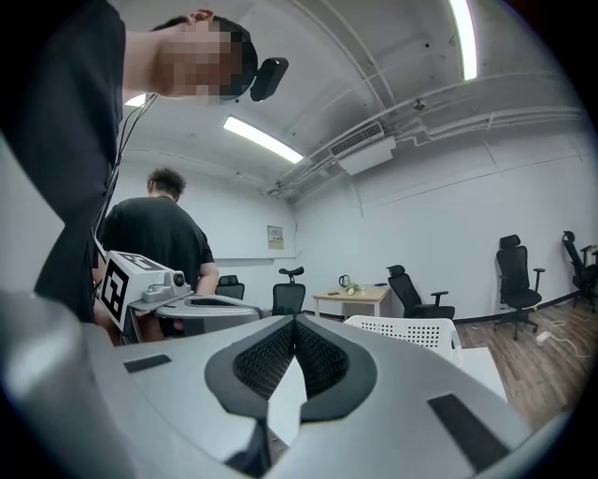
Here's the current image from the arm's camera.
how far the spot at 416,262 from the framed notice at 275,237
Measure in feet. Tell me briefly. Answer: Close to 9.6 ft.
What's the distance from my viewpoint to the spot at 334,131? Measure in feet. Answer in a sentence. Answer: It's 6.9 ft away.
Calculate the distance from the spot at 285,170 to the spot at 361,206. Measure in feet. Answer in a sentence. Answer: The distance is about 6.0 ft.
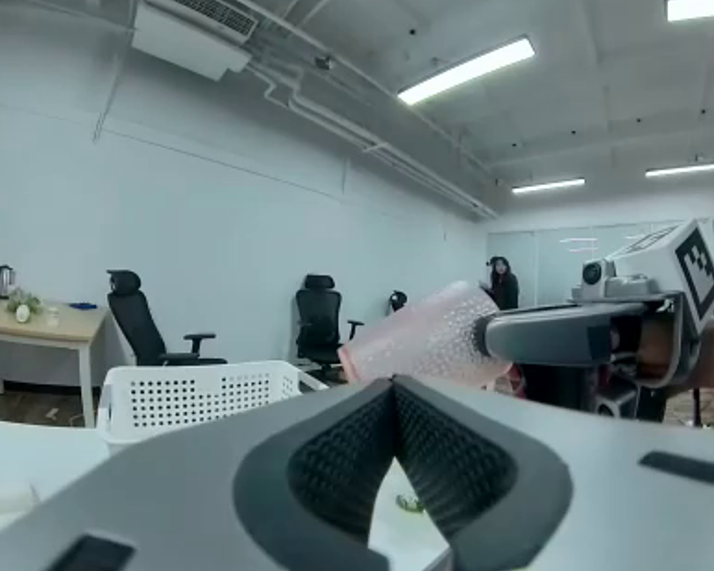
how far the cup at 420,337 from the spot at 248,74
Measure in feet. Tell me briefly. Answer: Close to 11.0 ft.
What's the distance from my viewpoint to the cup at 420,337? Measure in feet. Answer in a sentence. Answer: It's 0.6 ft away.
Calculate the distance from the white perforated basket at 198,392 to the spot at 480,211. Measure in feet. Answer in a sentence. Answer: The distance is about 19.2 ft.
